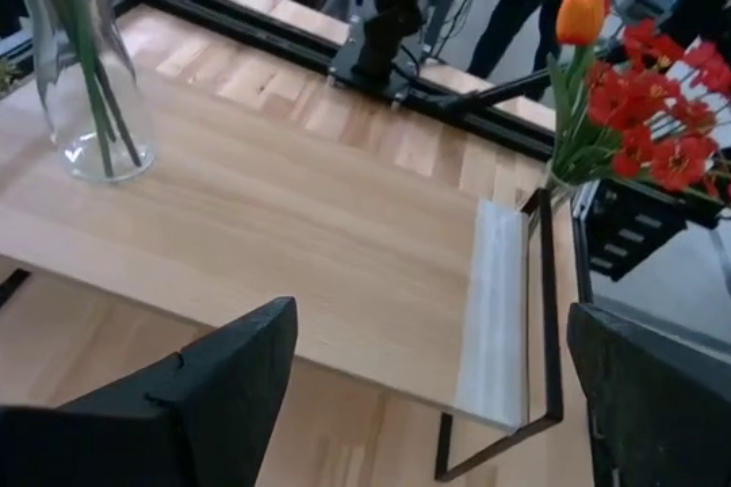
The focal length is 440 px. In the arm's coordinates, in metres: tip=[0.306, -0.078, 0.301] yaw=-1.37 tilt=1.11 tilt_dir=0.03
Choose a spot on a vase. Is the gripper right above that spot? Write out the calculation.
Vase: at (100, 121)
Where the gripper would land: (320, 484)
Error right in the image ≈ -0.168 m
Error up in the image ≈ 0.177 m
Image right, in the arm's axes = (cos(yaw), sin(yaw)) = (cos(-1.37), sin(-1.37)) = (0.199, -0.980)
Image up, in the arm's axes = (-sin(yaw), cos(yaw)) = (0.980, 0.199)
Move = error right × image right + error up × image up = -0.168 × (0.199, -0.980) + 0.177 × (0.980, 0.199) = (0.140, 0.200) m
Goal = tip + move = (0.306, -0.078) + (0.140, 0.200) = (0.446, 0.122) m
Length of the move = √(0.140² + 0.200²) = 0.244 m
Lined up (within 0.02 m)? 0.244 ≥ 0.02, so no
